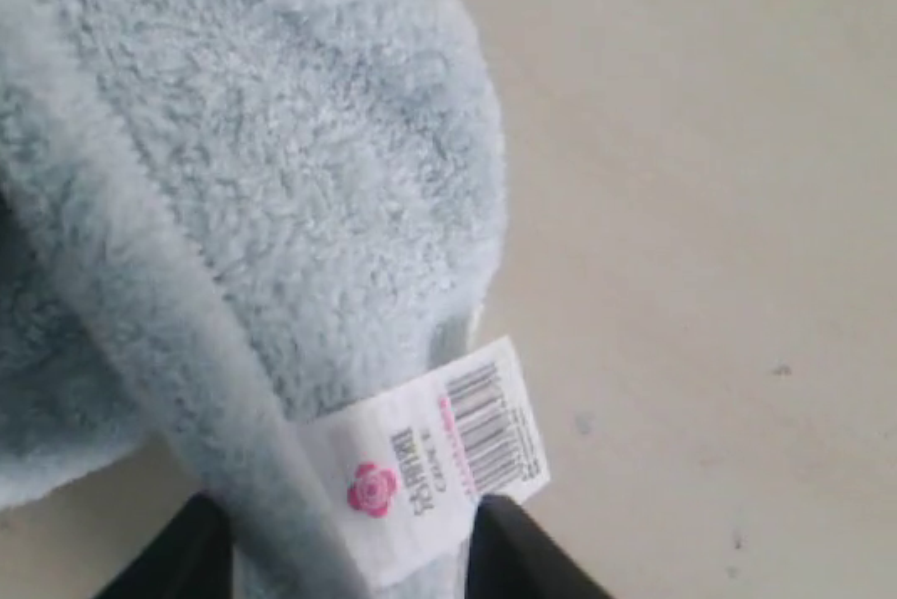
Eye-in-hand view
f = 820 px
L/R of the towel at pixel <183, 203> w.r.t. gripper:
left
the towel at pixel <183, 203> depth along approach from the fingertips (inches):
0.7
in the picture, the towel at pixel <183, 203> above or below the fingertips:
above
